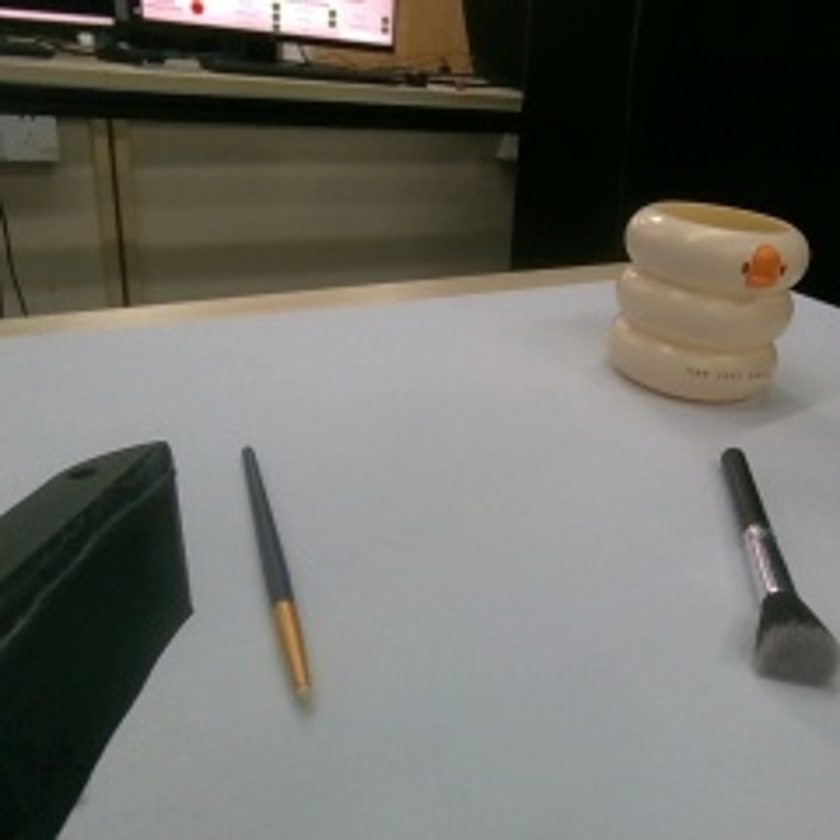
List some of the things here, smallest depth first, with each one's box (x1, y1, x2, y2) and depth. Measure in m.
- black makeup brush: [721, 448, 840, 686]; 0.233 m
- thin paintbrush: [242, 448, 312, 700]; 0.256 m
- cream stacked ring container: [609, 203, 808, 402]; 0.406 m

